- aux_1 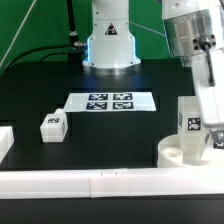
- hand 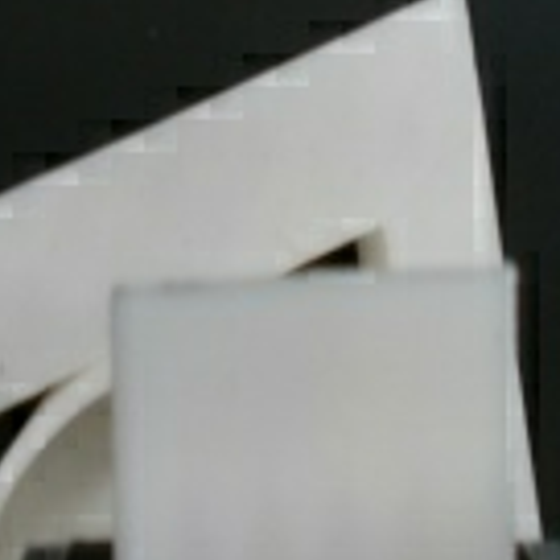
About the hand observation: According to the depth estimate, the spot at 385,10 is 14.5 centimetres from the camera.
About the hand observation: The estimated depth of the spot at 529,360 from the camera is 15.2 centimetres.
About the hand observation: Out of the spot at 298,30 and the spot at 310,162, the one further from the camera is the spot at 298,30.
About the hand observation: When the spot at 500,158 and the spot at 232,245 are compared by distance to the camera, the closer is the spot at 232,245.
